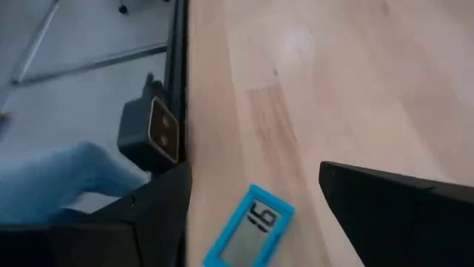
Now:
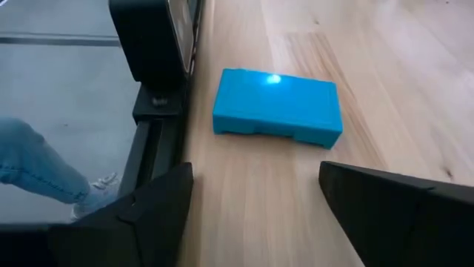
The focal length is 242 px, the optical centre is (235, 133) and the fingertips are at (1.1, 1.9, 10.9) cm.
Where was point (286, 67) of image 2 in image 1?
[249, 131]
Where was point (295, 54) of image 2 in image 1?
[256, 115]
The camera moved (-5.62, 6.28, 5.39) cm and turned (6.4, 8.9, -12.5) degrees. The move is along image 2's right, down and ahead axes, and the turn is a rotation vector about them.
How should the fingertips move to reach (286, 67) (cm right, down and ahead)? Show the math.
Match in image 1: (249, 131)
Lens distortion: small
Without the rotation = (249, 131) rotated by (-6.4, -8.9, 12.5) degrees = (209, 157)
Disparity in y = 157 − 67 = 90 px
Pixels from centre = 157 − 133 = 24 px
Depth = (focal length × move down − pixels from centre × move ahead) ÷ disparity = (242 × 6.28 − 24 × 5.39) ÷ 90 = (1519.76 − 129.36) ÷ 90 = 1390.4 ÷ 90 = 15.4 cm
Right of the camera = (x − centre x) × depth ÷ focal length = (286 − 235) × 15.4 ÷ 242 = 3.2 cm
Down from the camera = (y − centre y) × depth ÷ focal length = (67 − 133) × 15.4 ÷ 242 = -4.2 cm
From the fingertips = (right, down, depth) − fingertips = (3.2, -4.2, 15.4) − (1.1, 1.9, 10.9) = (2.1, -6.1, 4.5) cm
Would the fingertips close on that exact spot? no
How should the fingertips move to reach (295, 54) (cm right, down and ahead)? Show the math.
Match in image 1: (256, 115)
Lens distortion: small
Without the rotation = (256, 115) rotated by (-6.4, -8.9, 12.5) degrees = (219, 143)
Disparity in y = 143 − 54 = 89 px
Pixels from centre = 143 − 133 = 10 px
Depth = (focal length × move down − pixels from centre × move ahead) ÷ disparity = (242 × 6.28 − 10 × 5.39) ÷ 89 = (1519.76 − 53.9) ÷ 89 = 1465.86 ÷ 89 = 16.5 cm
Right of the camera = (x − centre x) × depth ÷ focal length = (295 − 235) × 16.5 ÷ 242 = 4.1 cm
Down from the camera = (y − centre y) × depth ÷ focal length = (54 − 133) × 16.5 ÷ 242 = -5.4 cm
From the fingertips = (right, down, depth) − fingertips = (4.1, -5.4, 16.5) − (1.1, 1.9, 10.9) = (3.0, -7.3, 5.6) cm
Would the fingertips close on that exact spot? no
